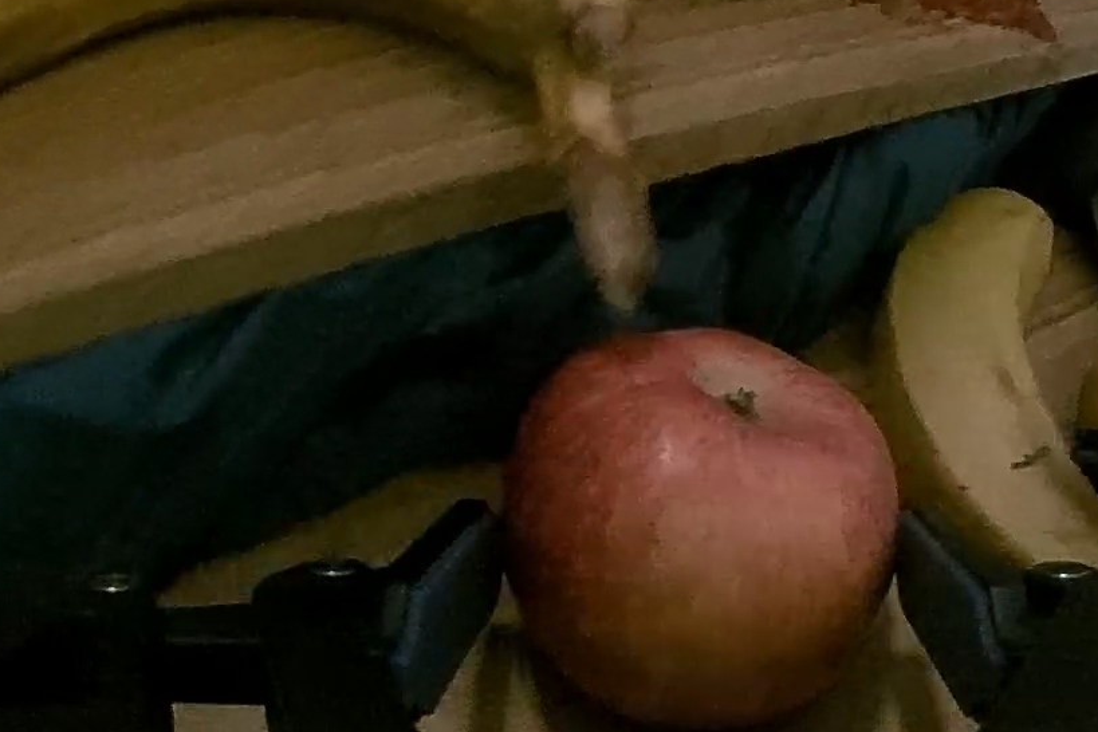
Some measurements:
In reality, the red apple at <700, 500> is 2.3 in wide.
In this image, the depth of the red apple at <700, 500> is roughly 5.3 in.
